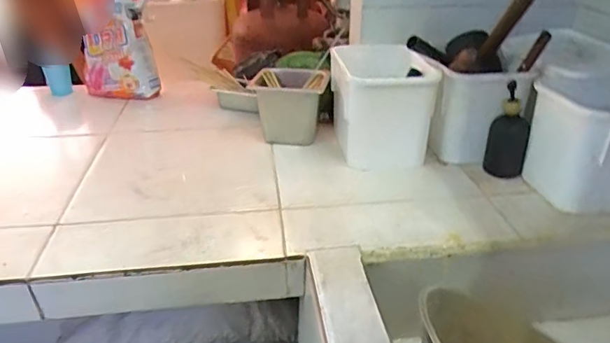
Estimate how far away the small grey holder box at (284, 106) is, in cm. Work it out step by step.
Edge pixels: (248, 86), (326, 86)
Physical span ≈ 18.5 cm
Apparent span = 326 - 248 = 78 px
Focal length ≈ 490 px
Depth = focal length × physical span / apparent span = 490 × 18.5 / 78 = 116.2 cm
